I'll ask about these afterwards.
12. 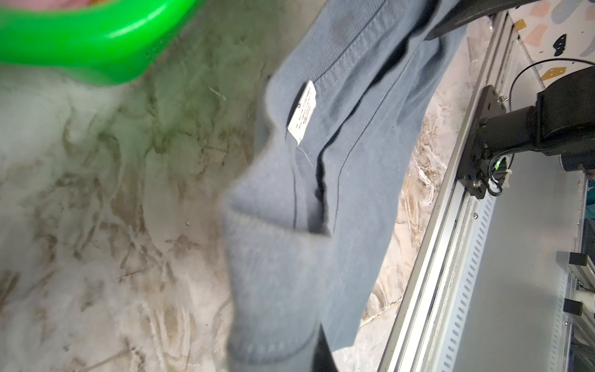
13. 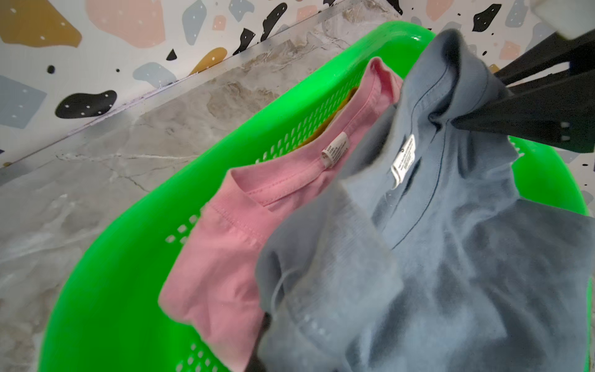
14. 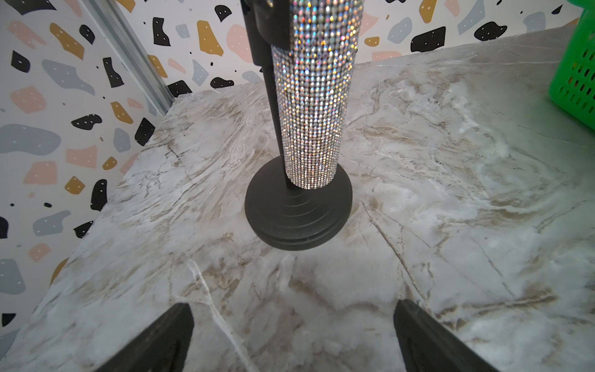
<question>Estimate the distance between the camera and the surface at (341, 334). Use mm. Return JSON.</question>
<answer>{"value_mm": 141}</answer>
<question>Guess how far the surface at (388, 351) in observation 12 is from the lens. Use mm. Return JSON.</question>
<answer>{"value_mm": 250}</answer>
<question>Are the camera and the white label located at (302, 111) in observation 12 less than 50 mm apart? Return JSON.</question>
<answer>{"value": false}</answer>
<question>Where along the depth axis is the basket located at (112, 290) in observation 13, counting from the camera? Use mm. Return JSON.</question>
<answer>{"value_mm": 86}</answer>
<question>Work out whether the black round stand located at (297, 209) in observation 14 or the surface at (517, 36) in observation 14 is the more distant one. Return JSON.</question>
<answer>{"value": "surface at (517, 36) in observation 14"}</answer>
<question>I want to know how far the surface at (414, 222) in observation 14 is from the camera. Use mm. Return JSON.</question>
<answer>{"value_mm": 183}</answer>
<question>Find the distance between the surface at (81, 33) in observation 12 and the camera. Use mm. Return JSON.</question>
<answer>{"value_mm": 75}</answer>
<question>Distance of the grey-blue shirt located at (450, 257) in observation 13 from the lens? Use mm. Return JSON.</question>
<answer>{"value_mm": 145}</answer>
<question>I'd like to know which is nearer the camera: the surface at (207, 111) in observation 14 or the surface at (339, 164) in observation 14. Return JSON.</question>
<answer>{"value": "surface at (339, 164) in observation 14"}</answer>
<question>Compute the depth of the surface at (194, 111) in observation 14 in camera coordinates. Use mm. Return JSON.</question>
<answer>{"value_mm": 376}</answer>
